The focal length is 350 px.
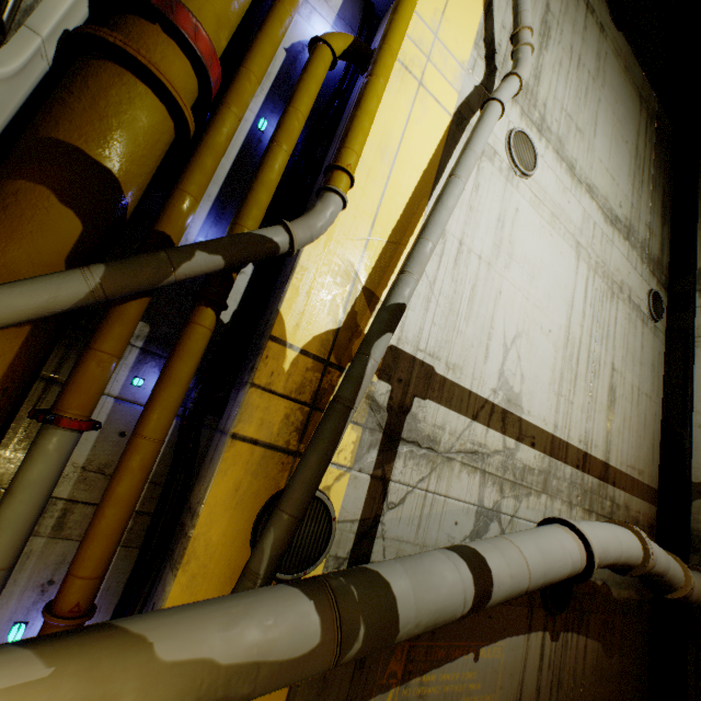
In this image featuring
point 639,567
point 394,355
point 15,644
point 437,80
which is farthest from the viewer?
point 437,80

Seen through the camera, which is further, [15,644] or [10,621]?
[10,621]

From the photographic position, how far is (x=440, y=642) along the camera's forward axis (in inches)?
161

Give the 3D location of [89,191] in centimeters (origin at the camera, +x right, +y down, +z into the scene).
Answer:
(-182, -111, 244)

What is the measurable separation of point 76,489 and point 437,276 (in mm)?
4298

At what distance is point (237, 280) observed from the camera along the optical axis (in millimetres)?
3619

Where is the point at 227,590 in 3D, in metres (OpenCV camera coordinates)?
(-1.02, 2.00, 2.91)

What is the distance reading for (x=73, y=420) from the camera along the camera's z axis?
2.47 meters

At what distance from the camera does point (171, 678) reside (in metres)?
1.64

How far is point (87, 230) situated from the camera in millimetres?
2461

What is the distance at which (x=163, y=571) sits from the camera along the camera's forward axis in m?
2.95

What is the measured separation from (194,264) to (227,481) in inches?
70.7

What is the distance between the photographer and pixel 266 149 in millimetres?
3545

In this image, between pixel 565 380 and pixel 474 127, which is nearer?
pixel 474 127

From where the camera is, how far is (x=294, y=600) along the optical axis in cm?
211

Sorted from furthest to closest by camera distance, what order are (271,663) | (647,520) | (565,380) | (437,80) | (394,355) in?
(647,520) > (565,380) > (437,80) > (394,355) > (271,663)

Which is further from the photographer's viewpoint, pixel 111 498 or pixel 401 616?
pixel 111 498

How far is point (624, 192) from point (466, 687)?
1005cm

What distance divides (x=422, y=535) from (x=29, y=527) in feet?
11.8

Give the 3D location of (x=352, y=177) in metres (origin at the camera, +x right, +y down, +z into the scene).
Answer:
(0.02, -1.70, 3.45)

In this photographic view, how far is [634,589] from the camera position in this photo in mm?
6801

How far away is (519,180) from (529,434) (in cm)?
413

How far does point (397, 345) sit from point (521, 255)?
3.09 metres
